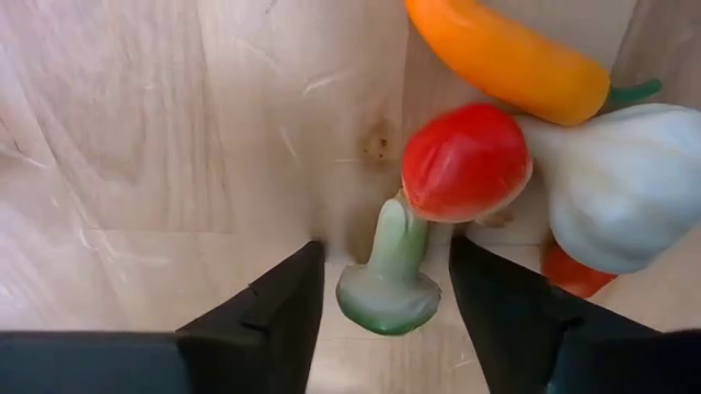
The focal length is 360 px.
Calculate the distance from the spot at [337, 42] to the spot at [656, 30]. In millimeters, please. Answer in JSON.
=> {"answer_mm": 67}
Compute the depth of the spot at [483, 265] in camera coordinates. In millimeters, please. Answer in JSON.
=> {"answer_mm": 86}
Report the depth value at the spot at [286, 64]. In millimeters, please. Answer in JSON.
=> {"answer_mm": 80}
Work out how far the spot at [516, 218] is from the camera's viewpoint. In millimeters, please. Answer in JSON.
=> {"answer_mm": 99}
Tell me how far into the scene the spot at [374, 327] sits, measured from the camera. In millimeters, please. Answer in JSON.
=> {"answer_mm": 91}
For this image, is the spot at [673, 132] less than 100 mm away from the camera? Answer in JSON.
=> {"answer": true}
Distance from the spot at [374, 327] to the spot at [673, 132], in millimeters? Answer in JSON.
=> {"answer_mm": 73}
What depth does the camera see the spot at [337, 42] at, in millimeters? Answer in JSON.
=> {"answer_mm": 77}
